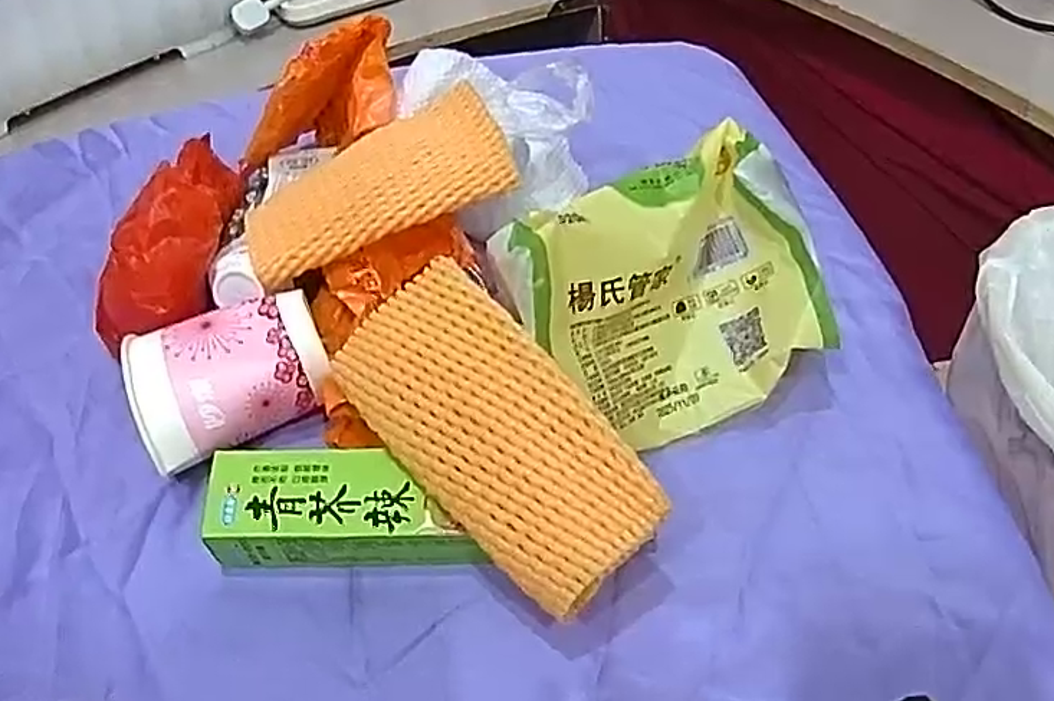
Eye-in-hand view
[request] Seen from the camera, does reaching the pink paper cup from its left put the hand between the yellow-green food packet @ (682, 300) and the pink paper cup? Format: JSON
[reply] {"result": "no"}
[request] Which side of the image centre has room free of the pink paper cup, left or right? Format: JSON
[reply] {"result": "right"}
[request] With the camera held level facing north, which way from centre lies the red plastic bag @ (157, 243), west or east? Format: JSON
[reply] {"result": "west"}
